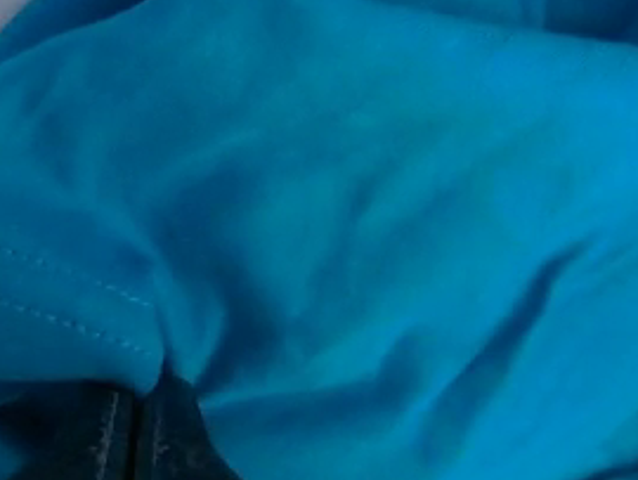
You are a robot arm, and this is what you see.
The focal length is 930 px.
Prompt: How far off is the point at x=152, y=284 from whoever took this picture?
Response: 14.5 centimetres or so.

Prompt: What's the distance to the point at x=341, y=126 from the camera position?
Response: It's roughly 15.3 centimetres from the lens.

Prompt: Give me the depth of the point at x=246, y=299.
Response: It's about 15.5 centimetres away.

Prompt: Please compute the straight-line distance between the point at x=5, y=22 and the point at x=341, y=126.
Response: My estimate is 5.6 centimetres.

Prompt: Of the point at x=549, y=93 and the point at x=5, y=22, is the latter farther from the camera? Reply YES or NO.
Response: NO

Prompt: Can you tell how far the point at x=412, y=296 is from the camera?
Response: Looks like 16.9 centimetres.

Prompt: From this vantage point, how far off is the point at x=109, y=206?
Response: 14.1 centimetres from the camera.

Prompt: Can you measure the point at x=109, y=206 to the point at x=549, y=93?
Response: Approximately 7.9 centimetres.

